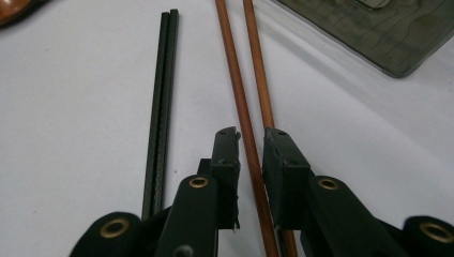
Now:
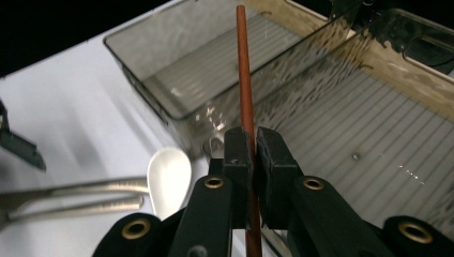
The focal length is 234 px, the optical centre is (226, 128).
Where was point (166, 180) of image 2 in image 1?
out of view
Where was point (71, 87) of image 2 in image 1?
out of view
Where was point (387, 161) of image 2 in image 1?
out of view
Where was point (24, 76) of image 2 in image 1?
out of view
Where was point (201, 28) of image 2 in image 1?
out of view
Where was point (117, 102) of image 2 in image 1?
out of view
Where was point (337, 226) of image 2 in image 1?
on the gripper
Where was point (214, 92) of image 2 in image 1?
out of view
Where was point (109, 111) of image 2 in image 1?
out of view
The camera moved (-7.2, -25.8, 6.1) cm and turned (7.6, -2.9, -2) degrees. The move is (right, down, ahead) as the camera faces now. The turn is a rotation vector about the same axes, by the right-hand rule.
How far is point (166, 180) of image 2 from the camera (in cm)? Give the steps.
Same point in image 1: out of view, so can't triangulate
Depth by eye ≈ 22.7 cm
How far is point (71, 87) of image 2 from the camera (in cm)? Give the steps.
Same point in image 1: out of view, so can't triangulate
Depth by eye ≈ 32.6 cm
